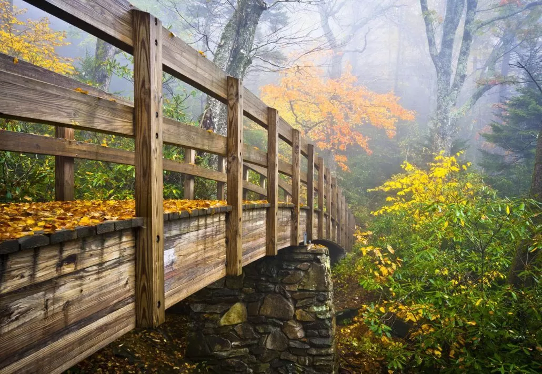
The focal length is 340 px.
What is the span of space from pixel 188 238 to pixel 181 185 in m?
4.16

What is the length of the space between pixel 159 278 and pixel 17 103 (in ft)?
3.89

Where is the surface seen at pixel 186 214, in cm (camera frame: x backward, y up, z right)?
(-238, -20, -59)

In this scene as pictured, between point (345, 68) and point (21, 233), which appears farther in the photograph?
point (345, 68)

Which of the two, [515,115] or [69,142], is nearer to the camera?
[69,142]

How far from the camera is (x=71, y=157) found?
3.43m

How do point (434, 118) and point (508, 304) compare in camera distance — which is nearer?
point (508, 304)

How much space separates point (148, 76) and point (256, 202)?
2440 mm

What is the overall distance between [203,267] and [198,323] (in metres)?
2.82

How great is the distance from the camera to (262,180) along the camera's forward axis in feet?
23.6

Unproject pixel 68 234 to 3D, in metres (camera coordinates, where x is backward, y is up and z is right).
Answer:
(-1.43, -0.20, -0.85)

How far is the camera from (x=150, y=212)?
76.1 inches

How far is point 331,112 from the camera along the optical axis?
16.8 m

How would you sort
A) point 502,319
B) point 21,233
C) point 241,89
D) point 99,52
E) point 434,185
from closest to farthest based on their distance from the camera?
point 21,233 < point 241,89 < point 502,319 < point 434,185 < point 99,52

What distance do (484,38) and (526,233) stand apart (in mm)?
32179

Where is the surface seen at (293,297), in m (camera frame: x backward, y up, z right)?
(-5.40, -1.76, 0.36)

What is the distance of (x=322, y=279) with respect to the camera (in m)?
5.55

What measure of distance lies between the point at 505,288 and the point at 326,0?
90.7 ft

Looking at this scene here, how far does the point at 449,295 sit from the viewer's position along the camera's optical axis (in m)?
4.51

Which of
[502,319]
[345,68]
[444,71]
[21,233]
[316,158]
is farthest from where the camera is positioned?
[345,68]

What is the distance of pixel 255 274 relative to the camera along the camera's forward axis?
5.38 metres

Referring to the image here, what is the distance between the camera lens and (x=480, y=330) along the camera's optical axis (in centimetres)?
389

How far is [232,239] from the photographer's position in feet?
10.4
